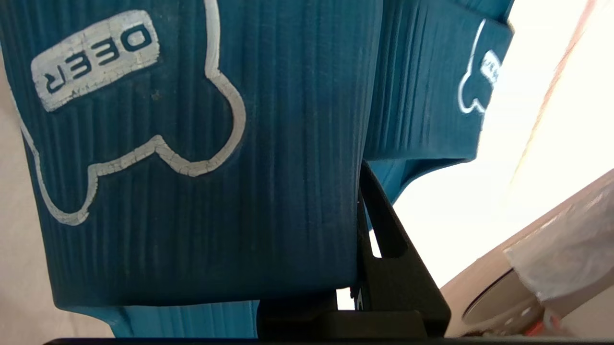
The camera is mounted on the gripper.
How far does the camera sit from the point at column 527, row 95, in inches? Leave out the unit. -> 10.0
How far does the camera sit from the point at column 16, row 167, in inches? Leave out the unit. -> 5.9
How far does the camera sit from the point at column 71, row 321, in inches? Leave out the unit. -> 9.2
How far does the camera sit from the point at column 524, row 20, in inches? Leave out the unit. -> 8.1
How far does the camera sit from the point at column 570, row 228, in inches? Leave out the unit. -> 21.5
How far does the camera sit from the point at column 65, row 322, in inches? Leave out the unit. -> 9.3
